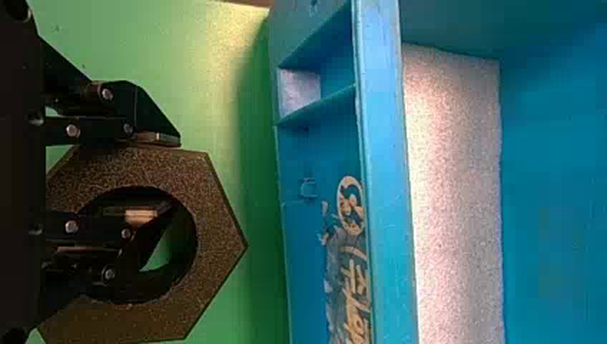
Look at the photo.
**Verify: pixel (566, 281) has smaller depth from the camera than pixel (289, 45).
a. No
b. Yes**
a. No

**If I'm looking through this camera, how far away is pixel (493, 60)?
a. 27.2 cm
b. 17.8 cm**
a. 27.2 cm

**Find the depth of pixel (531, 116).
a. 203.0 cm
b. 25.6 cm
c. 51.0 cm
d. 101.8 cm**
b. 25.6 cm

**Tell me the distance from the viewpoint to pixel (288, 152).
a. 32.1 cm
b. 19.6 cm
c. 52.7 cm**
b. 19.6 cm

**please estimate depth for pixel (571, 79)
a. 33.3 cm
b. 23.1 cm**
b. 23.1 cm

